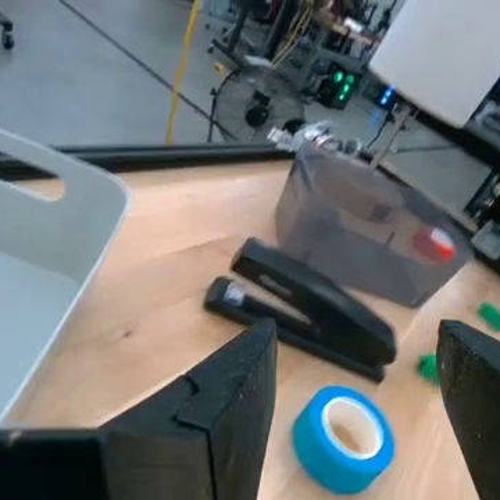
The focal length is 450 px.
Which side of centre, left or right, is the only one the blue tape roll is present in? -> right
For a grab at the centre of this view, which way should the robot correct to get the black stapler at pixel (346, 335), right or left? -> right
